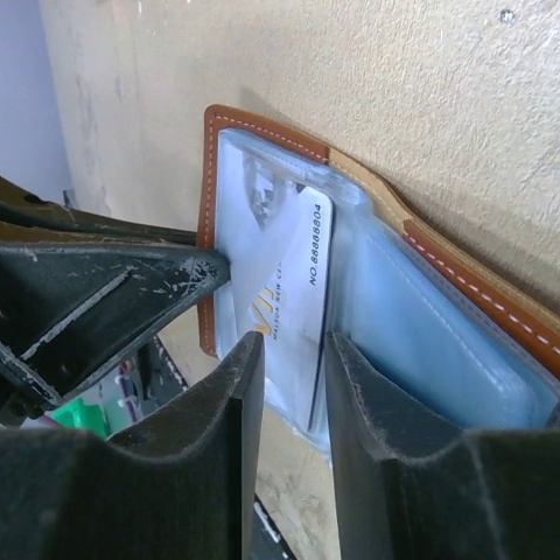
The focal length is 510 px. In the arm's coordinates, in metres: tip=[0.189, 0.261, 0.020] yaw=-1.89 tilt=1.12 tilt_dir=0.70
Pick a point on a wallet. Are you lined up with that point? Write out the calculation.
Wallet: at (347, 268)
Going straight down, the gripper lands at: (303, 337)
Offset right in the image ≈ 0.016 m
Offset up in the image ≈ 0.027 m
Image right, in the arm's axes = (cos(yaw), sin(yaw)) = (cos(-1.89), sin(-1.89)) = (-0.314, -0.949)
Image up, in the arm's axes = (-sin(yaw), cos(yaw)) = (0.949, -0.314)
Move = offset right * image right + offset up * image up = 0.016 * (-0.314, -0.949) + 0.027 * (0.949, -0.314) = (0.021, -0.024) m
New position = tip + move = (0.189, 0.261) + (0.021, -0.024) = (0.210, 0.237) m
Length of the move = sqrt(0.021^2 + (-0.024)^2) = 0.032 m
Lined up (within 0.02 m)? 0.032 >= 0.02, so no
